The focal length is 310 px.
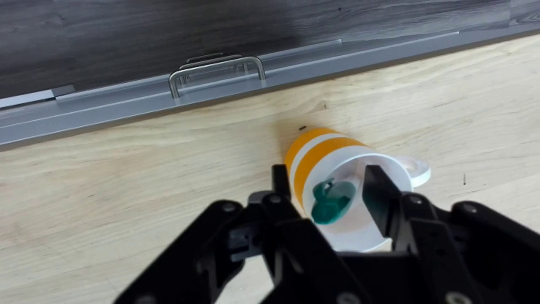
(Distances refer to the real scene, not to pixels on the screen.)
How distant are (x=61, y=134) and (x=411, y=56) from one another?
11.43 inches

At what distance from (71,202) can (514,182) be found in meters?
0.433

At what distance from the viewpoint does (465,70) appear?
0.283m

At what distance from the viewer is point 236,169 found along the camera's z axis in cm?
26.3

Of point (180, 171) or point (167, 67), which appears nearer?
point (180, 171)

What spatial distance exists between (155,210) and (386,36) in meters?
1.172

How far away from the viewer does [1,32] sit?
92.3 centimetres

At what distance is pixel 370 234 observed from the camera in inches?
8.83

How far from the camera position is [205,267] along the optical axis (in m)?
0.092

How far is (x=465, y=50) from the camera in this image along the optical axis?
0.278 m

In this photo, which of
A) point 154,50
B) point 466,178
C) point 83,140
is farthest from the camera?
point 154,50

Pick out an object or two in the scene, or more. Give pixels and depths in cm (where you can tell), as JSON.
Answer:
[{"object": "wooden bench", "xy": [126, 190], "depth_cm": 24.8}, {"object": "mug", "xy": [325, 161], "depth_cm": 20.5}, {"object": "marker", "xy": [331, 207]}]

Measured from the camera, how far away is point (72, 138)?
0.228 meters

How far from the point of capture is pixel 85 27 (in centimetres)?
96.1

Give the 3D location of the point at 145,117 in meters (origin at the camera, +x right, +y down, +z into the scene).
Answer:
(-0.097, -0.028, 0.237)

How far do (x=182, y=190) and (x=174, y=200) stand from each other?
0.011 metres

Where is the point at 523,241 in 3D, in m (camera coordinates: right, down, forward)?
(0.081, 0.028, 0.099)

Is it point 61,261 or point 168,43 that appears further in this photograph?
point 168,43
